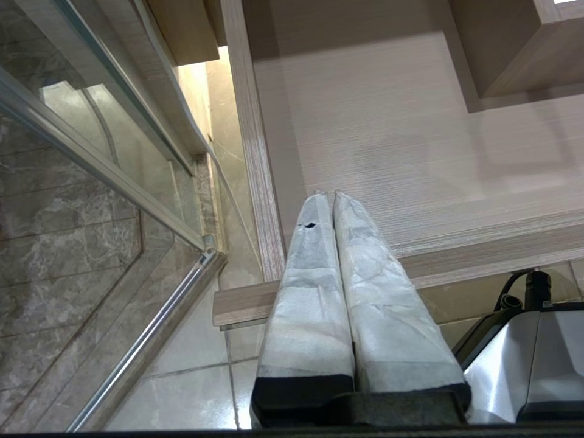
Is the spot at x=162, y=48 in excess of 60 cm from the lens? No
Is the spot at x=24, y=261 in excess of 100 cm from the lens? No
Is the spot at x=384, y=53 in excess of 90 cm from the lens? No
